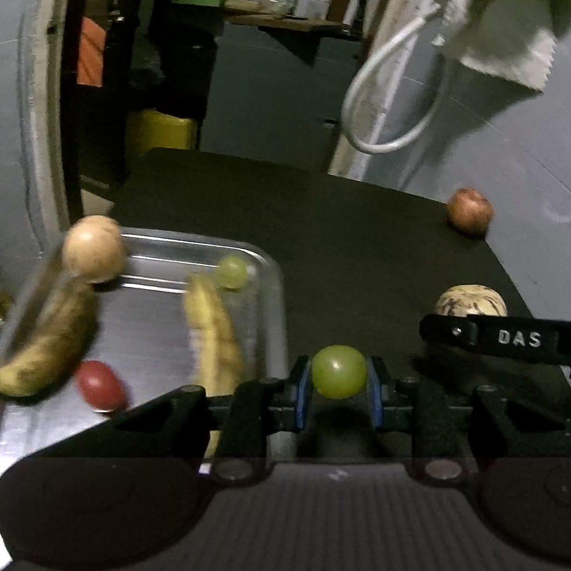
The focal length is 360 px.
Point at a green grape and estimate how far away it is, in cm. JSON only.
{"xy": [339, 372], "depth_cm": 14.6}
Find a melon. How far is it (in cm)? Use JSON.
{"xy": [472, 302], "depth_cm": 21.3}
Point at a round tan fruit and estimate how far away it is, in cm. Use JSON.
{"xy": [93, 248], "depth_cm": 21.0}
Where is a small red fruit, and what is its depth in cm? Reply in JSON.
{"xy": [101, 384], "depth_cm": 16.2}
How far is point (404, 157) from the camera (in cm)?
75.3
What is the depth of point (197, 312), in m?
0.215
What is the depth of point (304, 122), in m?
1.048
